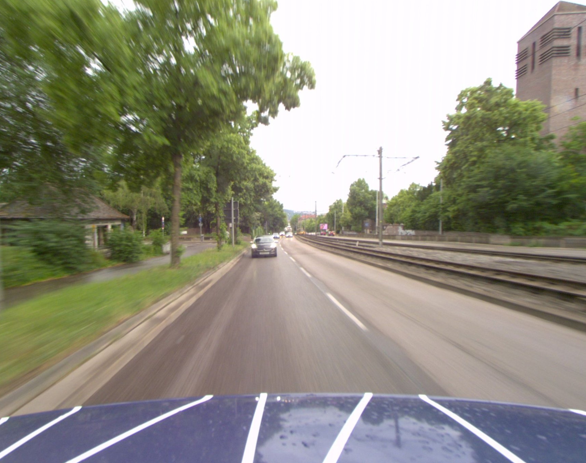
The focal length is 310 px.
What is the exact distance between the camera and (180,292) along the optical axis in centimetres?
741

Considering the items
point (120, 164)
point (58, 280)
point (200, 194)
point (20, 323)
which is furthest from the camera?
point (200, 194)

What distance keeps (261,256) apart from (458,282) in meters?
12.3

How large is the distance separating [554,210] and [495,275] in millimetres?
30801

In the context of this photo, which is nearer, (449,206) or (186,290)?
(186,290)

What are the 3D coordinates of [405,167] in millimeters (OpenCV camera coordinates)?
(9347, -5414, 27501)

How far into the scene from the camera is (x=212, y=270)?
12.0 metres

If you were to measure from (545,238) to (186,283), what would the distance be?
27.4 metres

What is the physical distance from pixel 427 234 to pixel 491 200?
15765 millimetres

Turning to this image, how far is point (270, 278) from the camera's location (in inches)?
465

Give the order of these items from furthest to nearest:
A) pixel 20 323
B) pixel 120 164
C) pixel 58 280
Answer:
pixel 120 164, pixel 58 280, pixel 20 323

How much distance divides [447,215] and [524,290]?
31610mm

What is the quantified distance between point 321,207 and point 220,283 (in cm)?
5218

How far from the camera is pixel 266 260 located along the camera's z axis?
1880 centimetres

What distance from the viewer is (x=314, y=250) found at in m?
27.6

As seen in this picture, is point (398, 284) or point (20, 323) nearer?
point (20, 323)

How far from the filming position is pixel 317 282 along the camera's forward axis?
10.7 meters

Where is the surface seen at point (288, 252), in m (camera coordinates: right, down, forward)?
(-0.62, 1.84, 26.77)

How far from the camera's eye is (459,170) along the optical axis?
118 feet

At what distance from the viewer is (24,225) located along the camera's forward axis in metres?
10.6

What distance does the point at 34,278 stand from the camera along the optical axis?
9.23 meters

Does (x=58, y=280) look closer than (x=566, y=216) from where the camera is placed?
Yes

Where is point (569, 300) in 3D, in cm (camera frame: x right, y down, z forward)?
(622, 159, 769)
